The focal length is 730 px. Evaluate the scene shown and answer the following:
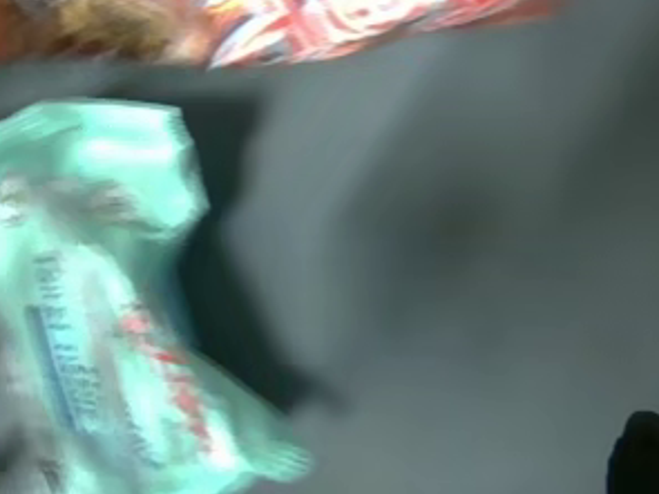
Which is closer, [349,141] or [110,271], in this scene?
[110,271]

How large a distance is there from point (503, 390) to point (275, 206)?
0.090 meters

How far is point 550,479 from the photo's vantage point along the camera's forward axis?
23.4 centimetres

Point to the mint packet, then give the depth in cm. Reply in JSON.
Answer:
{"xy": [103, 307], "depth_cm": 16.0}

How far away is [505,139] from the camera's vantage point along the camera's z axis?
8.71 inches

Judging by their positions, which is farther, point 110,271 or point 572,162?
point 572,162

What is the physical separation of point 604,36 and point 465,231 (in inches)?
2.84

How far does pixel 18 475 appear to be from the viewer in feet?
0.725

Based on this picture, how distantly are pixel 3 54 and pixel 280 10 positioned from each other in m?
0.079

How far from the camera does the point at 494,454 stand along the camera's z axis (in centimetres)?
23.2

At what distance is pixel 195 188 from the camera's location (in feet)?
0.714

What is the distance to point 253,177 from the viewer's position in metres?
0.219

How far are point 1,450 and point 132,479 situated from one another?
7.6cm

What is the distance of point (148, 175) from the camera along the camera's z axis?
168 mm

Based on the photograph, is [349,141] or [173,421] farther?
[349,141]

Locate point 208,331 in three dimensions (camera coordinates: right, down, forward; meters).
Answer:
(-0.037, 0.026, 0.223)

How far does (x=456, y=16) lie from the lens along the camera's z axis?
20.5cm

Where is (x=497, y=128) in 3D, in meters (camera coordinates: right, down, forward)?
(0.051, -0.036, 0.221)
